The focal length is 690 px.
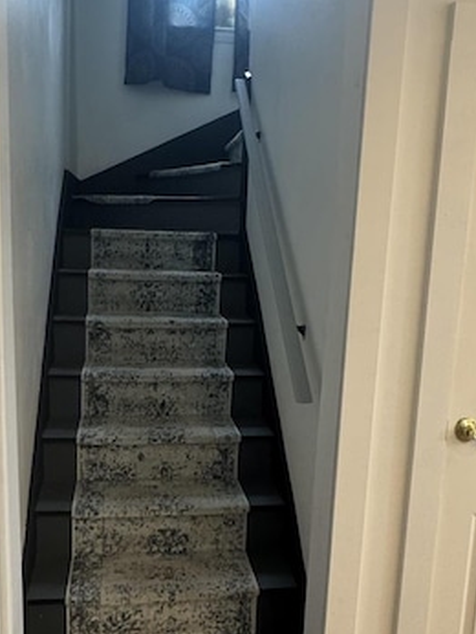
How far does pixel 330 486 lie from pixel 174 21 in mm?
3343

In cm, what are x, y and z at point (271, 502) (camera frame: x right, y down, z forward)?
(11, 66, 244)

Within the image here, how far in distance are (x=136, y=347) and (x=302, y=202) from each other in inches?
37.0

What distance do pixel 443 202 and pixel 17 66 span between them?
3.92 ft

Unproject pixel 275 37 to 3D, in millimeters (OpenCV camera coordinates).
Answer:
(154, -1206, 3044)

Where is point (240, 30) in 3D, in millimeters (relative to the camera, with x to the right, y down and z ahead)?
(5, -1772, 4345)

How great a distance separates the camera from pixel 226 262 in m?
3.45

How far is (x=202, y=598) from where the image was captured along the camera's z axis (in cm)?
220

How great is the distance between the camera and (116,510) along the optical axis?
7.58ft

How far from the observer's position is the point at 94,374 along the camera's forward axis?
2.64m

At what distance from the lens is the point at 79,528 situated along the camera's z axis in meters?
2.28

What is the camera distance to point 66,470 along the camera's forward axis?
2466 mm

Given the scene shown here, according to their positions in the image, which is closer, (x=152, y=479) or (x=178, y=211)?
(x=152, y=479)

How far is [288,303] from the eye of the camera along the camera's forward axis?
8.45 feet

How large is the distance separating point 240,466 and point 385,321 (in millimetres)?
1052

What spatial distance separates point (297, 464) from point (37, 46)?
5.62 feet

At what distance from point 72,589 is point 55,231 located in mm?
1608

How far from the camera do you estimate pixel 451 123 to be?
5.59 ft

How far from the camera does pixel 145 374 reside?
2.69 metres
